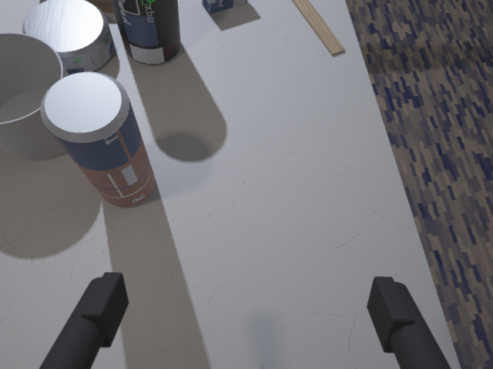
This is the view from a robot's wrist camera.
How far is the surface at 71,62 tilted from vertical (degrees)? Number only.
0
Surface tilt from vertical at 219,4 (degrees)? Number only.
0
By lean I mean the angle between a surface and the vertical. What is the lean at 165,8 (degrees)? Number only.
0
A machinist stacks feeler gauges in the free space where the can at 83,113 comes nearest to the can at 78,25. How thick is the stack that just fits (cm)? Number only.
11.3
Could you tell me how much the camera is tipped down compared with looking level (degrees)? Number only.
67
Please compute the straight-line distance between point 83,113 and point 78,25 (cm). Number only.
20.9
